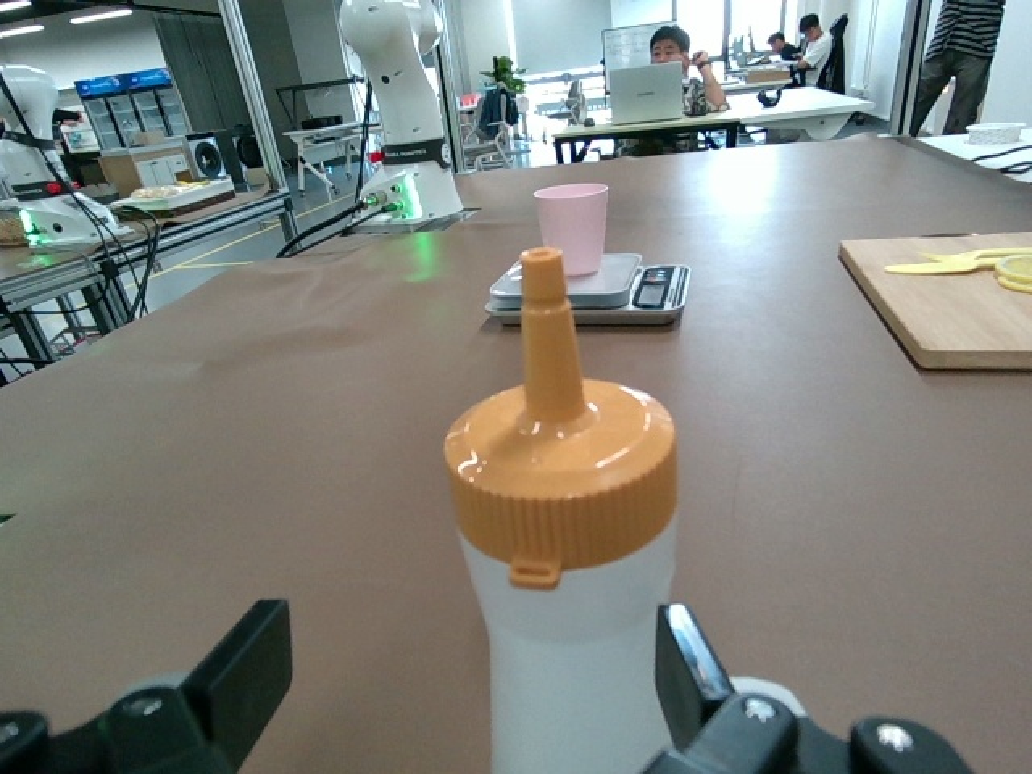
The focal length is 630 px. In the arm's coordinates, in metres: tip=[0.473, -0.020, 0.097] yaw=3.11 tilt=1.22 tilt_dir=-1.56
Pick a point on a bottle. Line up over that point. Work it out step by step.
Bottle: at (565, 460)
Spot straight below the gripper: (479, 617)
Offset right in the image ≈ 0.026 m
Offset up in the image ≈ -0.013 m, after correcting for the viewing angle (in raw pixels, the point is above the landing spot)
Image right, in the arm's axes = (cos(yaw), sin(yaw)) = (cos(3.11), sin(3.11)) = (-1.000, 0.032)
Image up, in the arm's axes = (-sin(yaw), cos(yaw)) = (-0.032, -1.000)
Move = offset right × image right + offset up × image up = 0.026 × (-1.000, 0.032) + (-0.013) × (-0.032, -1.000) = (-0.026, 0.014) m
New position = tip + move = (0.473, -0.020) + (-0.026, 0.014) = (0.447, -0.006) m
Distance to move = √((-0.026)² + 0.014²) = 0.030 m
Lined up before moving (within 0.02 m)? 0.030 ≥ 0.02, so no
